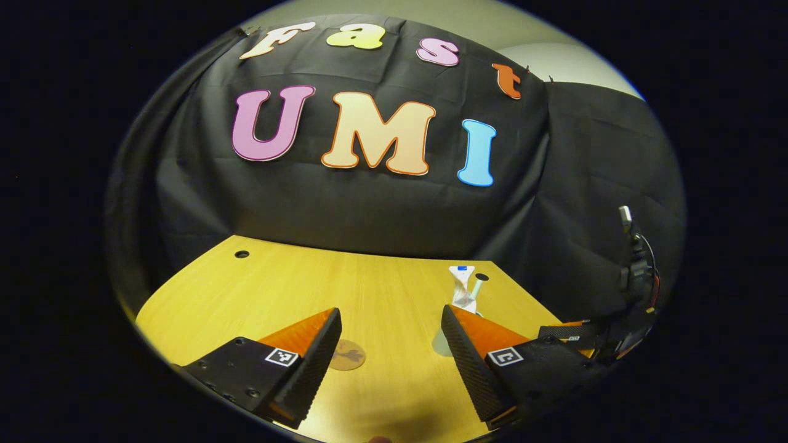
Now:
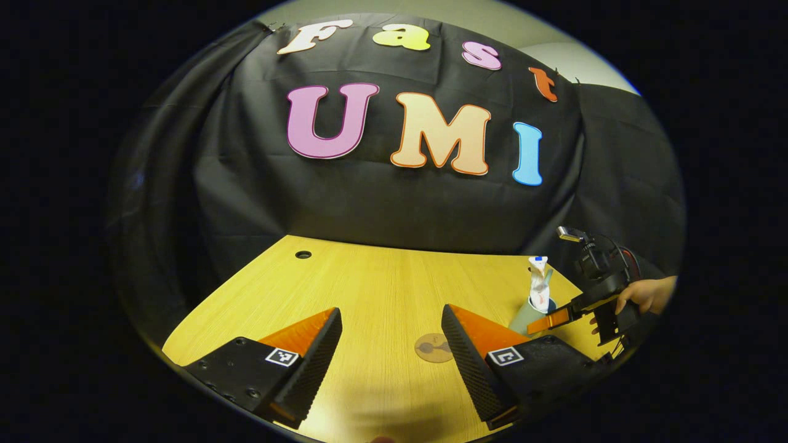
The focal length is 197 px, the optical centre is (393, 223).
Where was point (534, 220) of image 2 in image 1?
[485, 223]
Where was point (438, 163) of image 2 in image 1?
[371, 164]
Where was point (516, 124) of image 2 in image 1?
[465, 121]
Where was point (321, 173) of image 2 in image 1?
[259, 175]
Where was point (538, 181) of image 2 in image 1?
[488, 181]
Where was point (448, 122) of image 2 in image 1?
[385, 120]
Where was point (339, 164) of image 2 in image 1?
[274, 166]
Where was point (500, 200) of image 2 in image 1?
[442, 202]
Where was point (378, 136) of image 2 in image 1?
[312, 137]
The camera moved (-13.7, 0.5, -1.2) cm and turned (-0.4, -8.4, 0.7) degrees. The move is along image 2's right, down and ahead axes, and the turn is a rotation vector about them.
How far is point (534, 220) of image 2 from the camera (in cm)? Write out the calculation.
Same point in image 1: (485, 223)
Lens distortion: too large to triangulate
Estimated depth ≈ 74.7 cm
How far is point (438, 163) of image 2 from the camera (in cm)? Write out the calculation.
Same point in image 1: (371, 164)
Lens distortion: too large to triangulate
Estimated depth ≈ 62.7 cm
